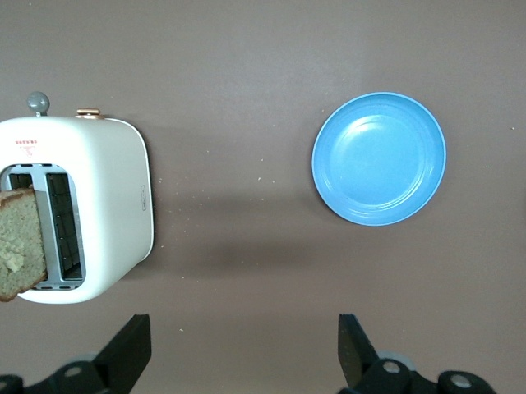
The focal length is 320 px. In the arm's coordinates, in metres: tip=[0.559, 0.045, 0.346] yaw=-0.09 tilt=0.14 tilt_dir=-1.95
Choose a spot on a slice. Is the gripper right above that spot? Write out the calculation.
Slice: at (22, 241)
Where the gripper would land: (268, 189)
Offset right in the image: about -0.259 m
Offset up in the image: about -0.018 m
Image right, in the arm's axes = (cos(yaw), sin(yaw)) = (cos(-0.09), sin(-0.09)) = (0.996, -0.090)
Image up, in the arm's axes = (-sin(yaw), cos(yaw)) = (0.090, 0.996)
Move = offset right * image right + offset up * image up = -0.259 * (0.996, -0.090) + (-0.018) * (0.090, 0.996) = (-0.260, 0.005) m
Target = tip + move = (0.559, 0.045) + (-0.260, 0.005) = (0.299, 0.050) m
Length of the move = sqrt((-0.260)^2 + 0.005^2) = 0.260 m
Lined up (within 0.02 m)? 0.260 >= 0.02, so no
